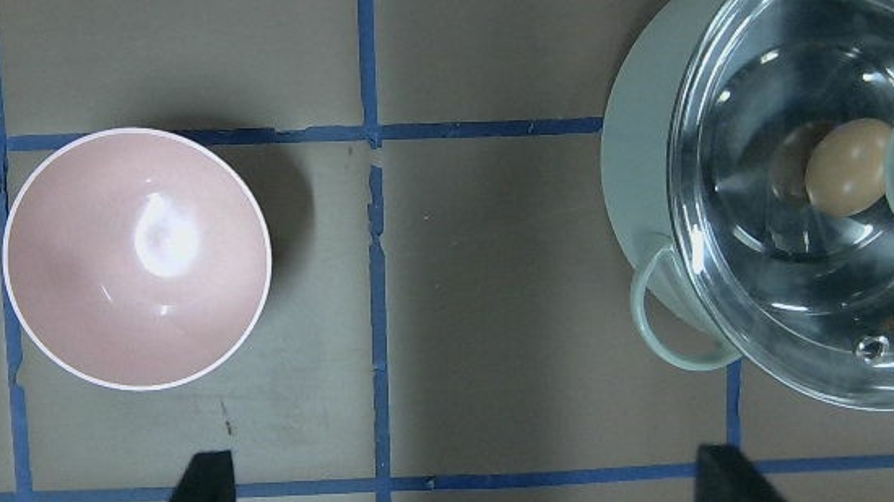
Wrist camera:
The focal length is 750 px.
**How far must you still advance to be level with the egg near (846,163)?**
About 264 millimeters, forward only.

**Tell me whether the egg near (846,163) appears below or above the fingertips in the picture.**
In the picture, the egg near (846,163) is above the fingertips.

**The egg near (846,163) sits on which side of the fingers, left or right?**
Right.

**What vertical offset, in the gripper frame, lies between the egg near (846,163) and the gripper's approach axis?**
About 49 millimeters up.

